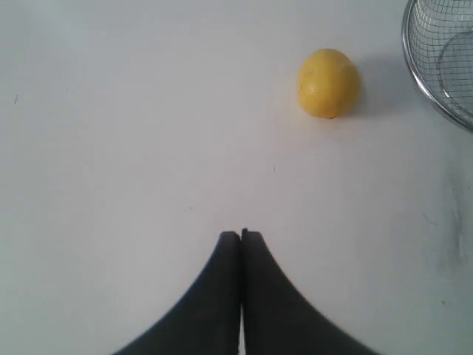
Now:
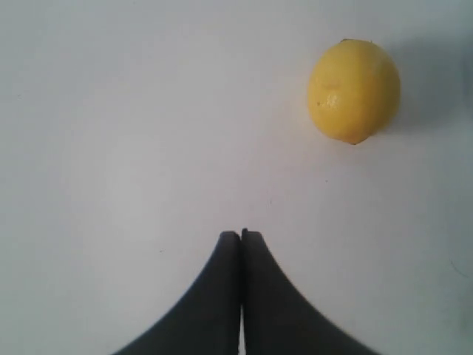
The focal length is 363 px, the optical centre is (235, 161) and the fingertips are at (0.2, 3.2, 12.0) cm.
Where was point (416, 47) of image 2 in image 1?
[374, 61]
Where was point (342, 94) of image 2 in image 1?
[316, 77]
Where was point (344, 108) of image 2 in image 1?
[319, 90]
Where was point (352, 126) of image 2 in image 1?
[327, 103]
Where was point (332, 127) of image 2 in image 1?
[312, 104]
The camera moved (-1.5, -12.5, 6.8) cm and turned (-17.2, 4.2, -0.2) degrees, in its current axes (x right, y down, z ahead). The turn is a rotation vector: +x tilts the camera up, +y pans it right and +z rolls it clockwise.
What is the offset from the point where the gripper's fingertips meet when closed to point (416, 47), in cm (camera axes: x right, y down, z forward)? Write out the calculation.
Same point in image 1: (374, 61)
Lens distortion: small
With the camera's turn undone = (374, 61) rotated by (17.2, -4.2, 0.2) degrees = (362, -66)
Parallax in y = -66 - 47 = -113 px
Pixels from centre = -66 - 161 = -227 px
Depth = (focal length * move down - pixels from centre * move ahead) / parallax = (363 * (-12.5) - (-227) * 6.8) / (-113) = (-4537.5 - (-1543.6)) / (-113) = -2993.9 / (-113) = 26.5 cm
Right of the camera ≈ 13.1 cm
Down from the camera ≈ -8.2 cm
From the fingertips = (right, down, depth) - fingertips = (13.1, -8.2, 26.5) - (0.2, 3.2, 12.0) = (12.9, -11.4, 14.5) cm
Would the fingertips close on that exact spot? no
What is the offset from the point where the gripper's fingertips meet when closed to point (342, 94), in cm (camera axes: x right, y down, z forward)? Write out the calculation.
Same point in image 1: (316, 77)
Lens distortion: small
With the camera's turn undone = (316, 77) rotated by (17.2, -4.2, 0.2) degrees = (297, -48)
Parallax in y = -48 - 94 = -142 px
Pixels from centre = -48 - 161 = -209 px
Depth = (focal length * move down - pixels from centre * move ahead) / parallax = (363 * (-12.5) - (-209) * 6.8) / (-142) = (-4537.5 - (-1421.2)) / (-142) = -3116.3 / (-142) = 21.9 cm
Right of the camera = (x - centre x) * depth / focal length = (342 - 235) * 21.9 / 363 = 6.5 cm
Down from the camera = (y - centre y) * depth / focal length = (94 - 161) * 21.9 / 363 = -4.0 cm
From the fingertips = (right, down, depth) - fingertips = (6.5, -4.0, 21.9) - (0.2, 3.2, 12.0) = (6.3, -7.2, 9.9) cm
Would the fingertips close on that exact spot? no
